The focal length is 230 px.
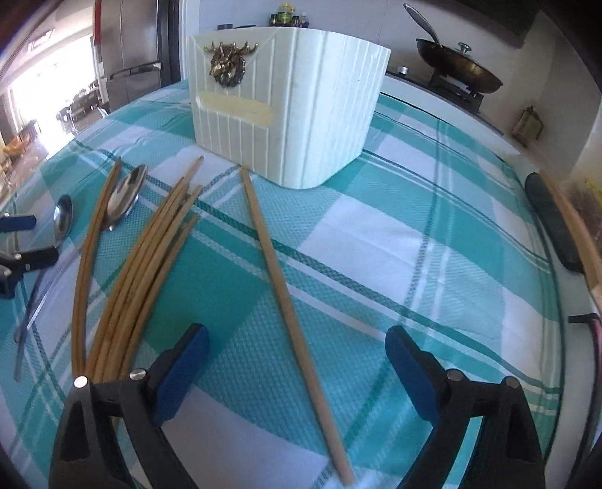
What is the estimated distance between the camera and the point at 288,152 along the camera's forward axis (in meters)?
0.15

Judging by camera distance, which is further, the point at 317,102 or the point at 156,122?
the point at 156,122

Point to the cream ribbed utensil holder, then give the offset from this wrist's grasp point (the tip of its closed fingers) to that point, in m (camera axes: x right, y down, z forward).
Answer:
(285, 112), offset (-0.008, -0.131, -0.002)

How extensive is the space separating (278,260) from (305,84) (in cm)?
11.0

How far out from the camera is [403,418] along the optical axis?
0.09 metres

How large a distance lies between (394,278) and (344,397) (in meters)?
0.08

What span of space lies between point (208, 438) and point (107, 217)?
0.566ft

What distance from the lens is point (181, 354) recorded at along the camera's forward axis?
3.16 inches

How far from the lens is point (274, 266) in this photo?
13.6cm

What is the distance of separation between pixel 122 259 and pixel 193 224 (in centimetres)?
5.9

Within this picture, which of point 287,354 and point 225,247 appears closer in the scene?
point 287,354

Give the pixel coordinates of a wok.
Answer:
[458,71]

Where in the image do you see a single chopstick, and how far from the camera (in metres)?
(280, 289), 0.129 metres

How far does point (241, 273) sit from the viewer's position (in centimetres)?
13.4

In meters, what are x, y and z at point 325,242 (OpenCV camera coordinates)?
(0.019, -0.012, 0.154)

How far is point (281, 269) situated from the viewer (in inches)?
5.42

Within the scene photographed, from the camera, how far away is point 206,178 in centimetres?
17.9

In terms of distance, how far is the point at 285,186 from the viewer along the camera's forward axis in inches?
6.97

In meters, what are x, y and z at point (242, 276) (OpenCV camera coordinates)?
(-0.032, 0.009, 0.133)

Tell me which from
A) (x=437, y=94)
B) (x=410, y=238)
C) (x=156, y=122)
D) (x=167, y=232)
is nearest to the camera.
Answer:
(x=167, y=232)
